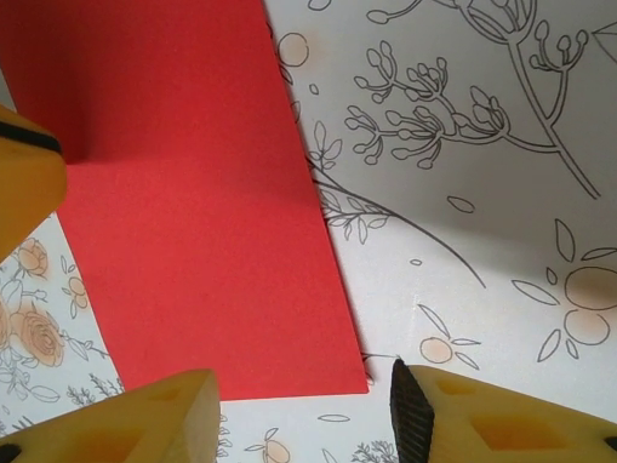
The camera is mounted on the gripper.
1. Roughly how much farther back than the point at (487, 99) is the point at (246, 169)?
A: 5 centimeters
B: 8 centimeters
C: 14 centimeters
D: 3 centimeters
D
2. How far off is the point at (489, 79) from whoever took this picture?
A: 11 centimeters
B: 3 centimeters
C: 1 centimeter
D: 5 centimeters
A
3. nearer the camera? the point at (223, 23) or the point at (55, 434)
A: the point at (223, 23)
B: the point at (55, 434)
B
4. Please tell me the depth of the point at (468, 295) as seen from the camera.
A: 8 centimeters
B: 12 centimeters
B
